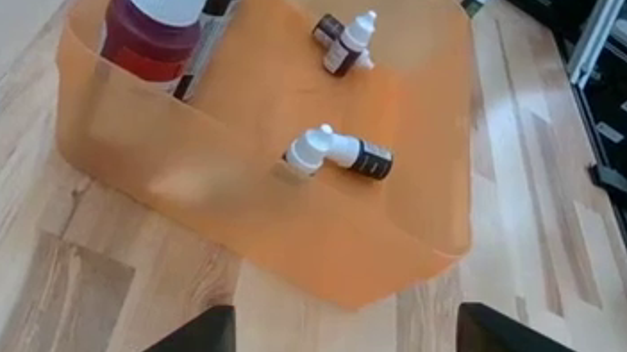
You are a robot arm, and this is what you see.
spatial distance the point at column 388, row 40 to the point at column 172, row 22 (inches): 10.4
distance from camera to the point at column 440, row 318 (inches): 12.4
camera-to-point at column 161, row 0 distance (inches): 7.9
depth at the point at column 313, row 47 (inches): 16.7
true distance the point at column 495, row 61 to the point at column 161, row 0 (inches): 18.1
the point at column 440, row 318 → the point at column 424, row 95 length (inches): 6.2
